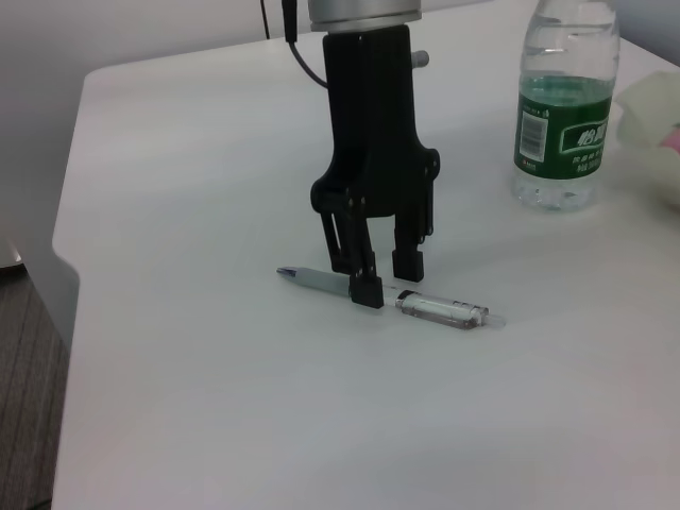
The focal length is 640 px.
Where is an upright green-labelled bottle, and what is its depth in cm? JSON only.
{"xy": [563, 101], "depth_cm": 40.3}
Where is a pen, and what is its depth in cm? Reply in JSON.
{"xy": [425, 306], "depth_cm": 38.2}
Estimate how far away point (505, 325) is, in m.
0.370
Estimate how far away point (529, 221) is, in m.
0.450
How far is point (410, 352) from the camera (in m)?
0.359
